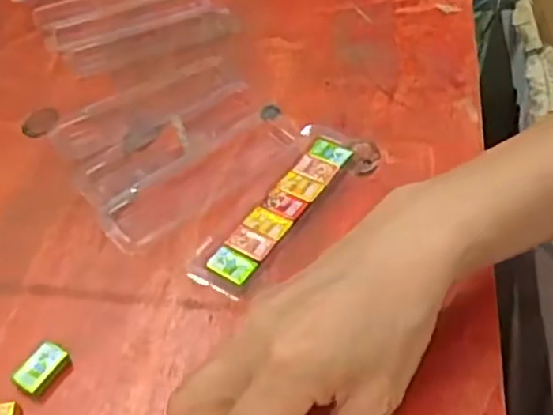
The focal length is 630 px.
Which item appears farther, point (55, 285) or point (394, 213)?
point (55, 285)

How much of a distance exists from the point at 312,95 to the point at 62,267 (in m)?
0.208

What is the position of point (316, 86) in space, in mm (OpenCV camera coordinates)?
(29, -88, 457)

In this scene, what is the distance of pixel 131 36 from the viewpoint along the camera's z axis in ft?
1.696

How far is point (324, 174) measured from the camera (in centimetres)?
38.6

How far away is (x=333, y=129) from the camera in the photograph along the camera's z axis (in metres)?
0.418

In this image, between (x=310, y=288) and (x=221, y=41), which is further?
(x=221, y=41)

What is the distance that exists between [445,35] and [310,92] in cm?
12.3

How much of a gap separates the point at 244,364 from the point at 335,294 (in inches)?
1.75

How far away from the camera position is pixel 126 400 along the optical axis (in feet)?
1.009

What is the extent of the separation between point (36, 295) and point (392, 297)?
208 mm

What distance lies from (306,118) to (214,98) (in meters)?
0.068

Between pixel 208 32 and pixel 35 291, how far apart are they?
0.254m

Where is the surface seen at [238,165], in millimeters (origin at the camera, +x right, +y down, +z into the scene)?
(-24, -27, 405)

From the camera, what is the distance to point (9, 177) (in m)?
0.415

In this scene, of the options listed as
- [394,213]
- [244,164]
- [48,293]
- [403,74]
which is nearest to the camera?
[394,213]

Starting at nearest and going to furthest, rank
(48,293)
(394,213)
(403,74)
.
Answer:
(394,213), (48,293), (403,74)

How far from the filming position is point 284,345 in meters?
0.233

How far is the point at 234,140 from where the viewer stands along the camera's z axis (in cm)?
42.2

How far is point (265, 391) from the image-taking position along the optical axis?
9.07 inches

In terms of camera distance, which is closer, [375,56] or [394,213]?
[394,213]

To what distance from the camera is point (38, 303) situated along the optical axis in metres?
0.348

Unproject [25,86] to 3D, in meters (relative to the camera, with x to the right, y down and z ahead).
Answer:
(-0.191, -0.092, 0.482)
